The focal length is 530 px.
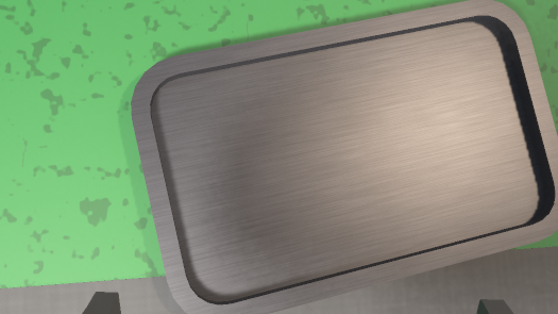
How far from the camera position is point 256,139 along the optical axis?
9.34 inches

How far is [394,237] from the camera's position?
0.243 meters

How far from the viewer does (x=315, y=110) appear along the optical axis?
0.243 m

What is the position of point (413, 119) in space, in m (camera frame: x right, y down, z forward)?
(0.063, -0.017, 0.250)

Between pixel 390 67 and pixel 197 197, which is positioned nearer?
pixel 197 197

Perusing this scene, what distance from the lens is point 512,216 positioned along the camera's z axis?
25.4 centimetres

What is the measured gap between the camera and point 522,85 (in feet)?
0.844

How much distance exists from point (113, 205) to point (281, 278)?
7.9 cm

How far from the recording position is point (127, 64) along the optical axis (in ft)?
0.769

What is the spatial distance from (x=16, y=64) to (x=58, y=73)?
0.018 meters

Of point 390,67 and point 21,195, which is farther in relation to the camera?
point 390,67

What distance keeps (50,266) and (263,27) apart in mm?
141

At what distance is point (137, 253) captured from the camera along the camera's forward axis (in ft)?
0.745

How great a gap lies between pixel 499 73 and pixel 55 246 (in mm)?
218

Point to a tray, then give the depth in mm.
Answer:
[347, 157], 243 mm

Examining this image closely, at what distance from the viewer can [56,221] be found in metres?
0.223

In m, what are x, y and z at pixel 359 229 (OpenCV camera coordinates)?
(0.036, 0.033, 0.241)

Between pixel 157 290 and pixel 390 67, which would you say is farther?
pixel 390 67
